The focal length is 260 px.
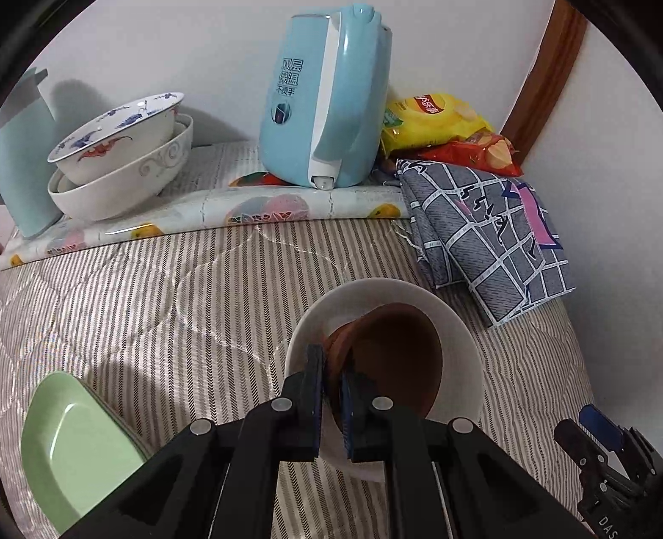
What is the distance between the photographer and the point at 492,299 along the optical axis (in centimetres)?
19.4

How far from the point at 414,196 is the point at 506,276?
0.12m

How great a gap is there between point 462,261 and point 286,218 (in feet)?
0.55

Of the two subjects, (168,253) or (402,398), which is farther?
(168,253)

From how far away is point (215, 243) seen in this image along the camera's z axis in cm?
22.8

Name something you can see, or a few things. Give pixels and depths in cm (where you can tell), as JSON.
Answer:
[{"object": "white bowl", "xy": [460, 332], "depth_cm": 15.4}, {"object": "blue kettle", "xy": [325, 103]}]

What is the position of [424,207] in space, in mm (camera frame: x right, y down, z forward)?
(89, -60, 234)

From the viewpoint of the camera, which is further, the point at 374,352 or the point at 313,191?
the point at 313,191

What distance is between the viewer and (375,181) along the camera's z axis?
31.8 centimetres

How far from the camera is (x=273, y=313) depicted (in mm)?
200

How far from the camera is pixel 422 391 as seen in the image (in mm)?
126

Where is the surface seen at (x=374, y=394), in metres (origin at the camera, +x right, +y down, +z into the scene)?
(0.015, 0.044, 0.083)

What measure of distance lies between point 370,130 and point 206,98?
0.785ft

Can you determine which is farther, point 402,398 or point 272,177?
point 272,177

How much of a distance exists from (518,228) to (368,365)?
11.00 inches

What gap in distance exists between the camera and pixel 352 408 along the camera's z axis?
7.5cm

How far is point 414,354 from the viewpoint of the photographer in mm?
131

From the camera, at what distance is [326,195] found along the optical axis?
0.25 metres
